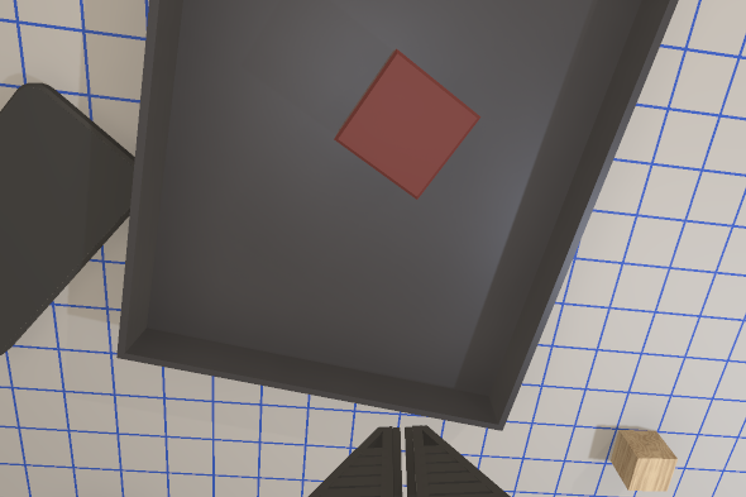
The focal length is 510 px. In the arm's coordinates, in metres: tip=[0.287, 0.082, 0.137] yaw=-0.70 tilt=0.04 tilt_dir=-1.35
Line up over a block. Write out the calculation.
Block: at (406, 124)
Spot straight below the gripper: (386, 225)
Gap right in the image ≈ 0.010 m
Gap up in the image ≈ 0.061 m
Image right, in the arm's axes = (cos(yaw), sin(yaw)) = (cos(-0.70), sin(-0.70)) = (0.765, -0.644)
Image up, in the arm's axes = (-sin(yaw), cos(yaw)) = (0.644, 0.765)
Move = gap right × image right + gap up × image up = 0.010 × (0.765, -0.644) + 0.061 × (0.644, 0.765) = (0.047, 0.040) m
Target = tip + move = (0.287, 0.082) + (0.047, 0.040) = (0.334, 0.122) m
Distance to move = √(0.047² + 0.040²) = 0.062 m
Lined up before moving (within 0.02 m)? 0.062 ≥ 0.02, so no
